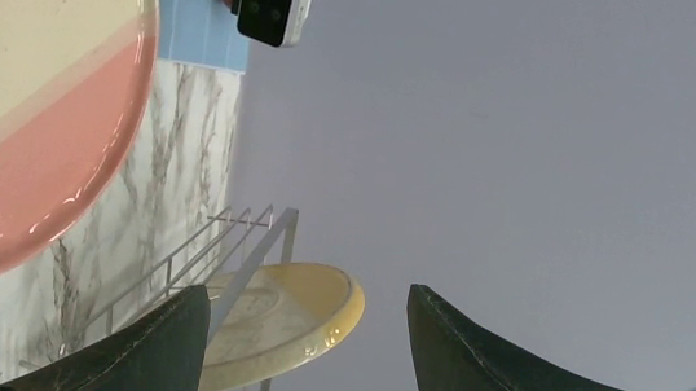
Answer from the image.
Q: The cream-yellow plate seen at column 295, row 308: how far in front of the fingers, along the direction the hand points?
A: 124mm
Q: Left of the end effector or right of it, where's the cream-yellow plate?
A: left
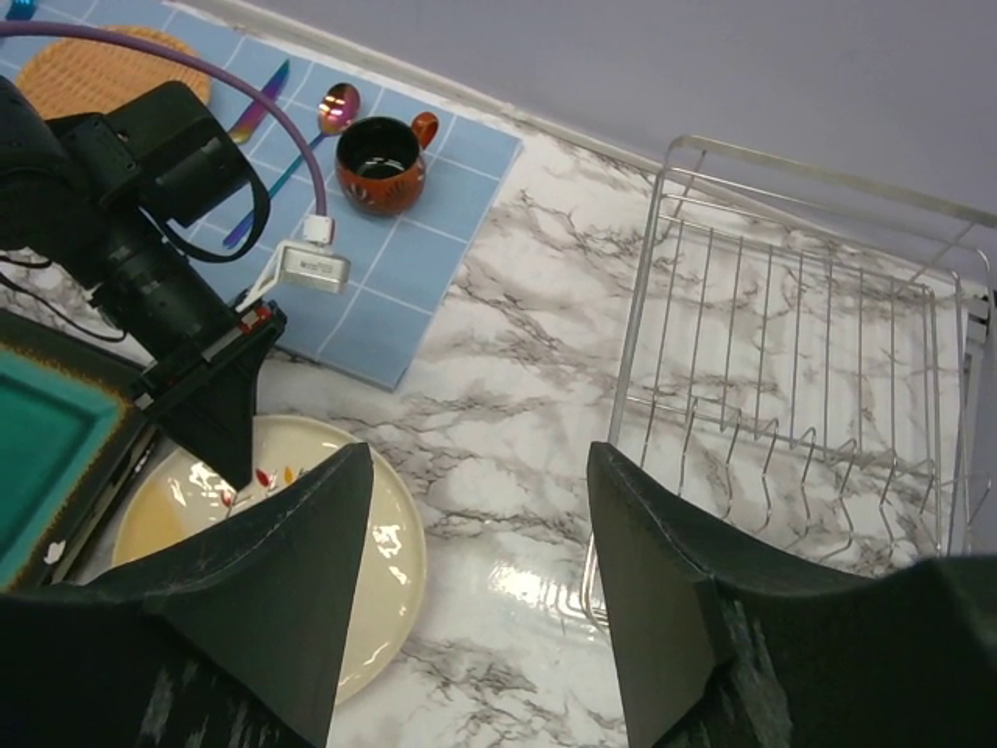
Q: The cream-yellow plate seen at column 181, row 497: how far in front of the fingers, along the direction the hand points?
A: 140mm
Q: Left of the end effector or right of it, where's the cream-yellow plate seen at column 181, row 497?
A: left
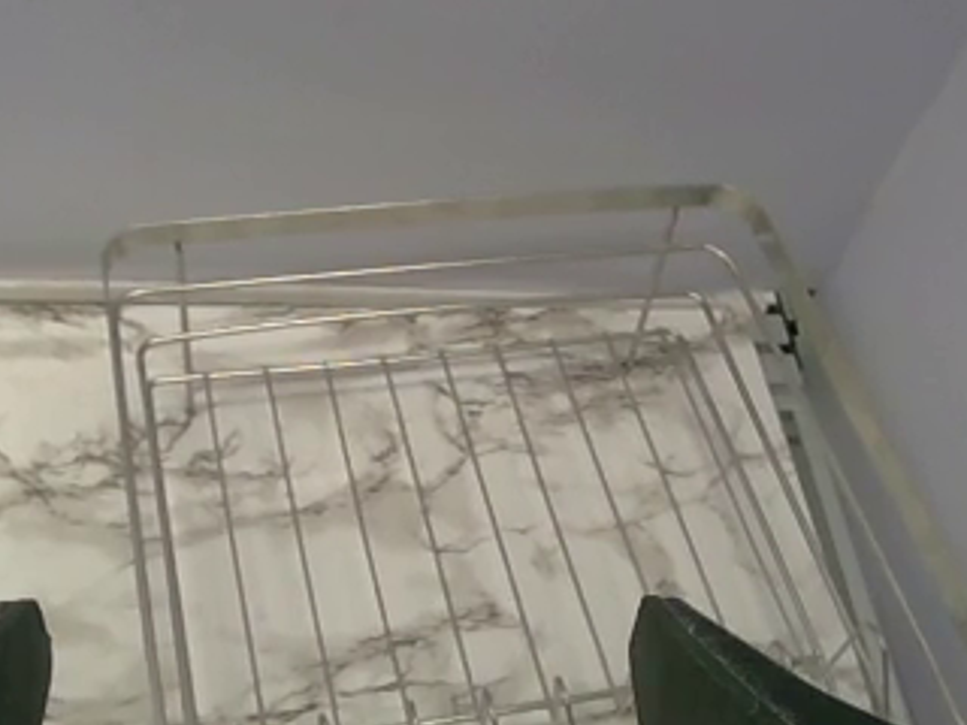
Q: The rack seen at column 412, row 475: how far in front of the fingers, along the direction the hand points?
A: 298mm
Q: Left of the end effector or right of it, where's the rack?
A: right
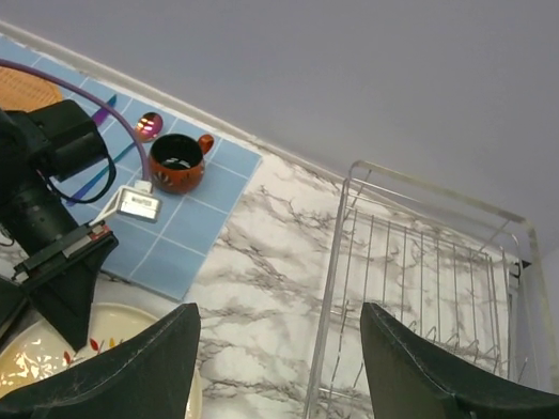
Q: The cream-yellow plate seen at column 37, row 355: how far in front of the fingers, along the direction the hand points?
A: 133mm
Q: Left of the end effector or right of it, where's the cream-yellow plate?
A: left
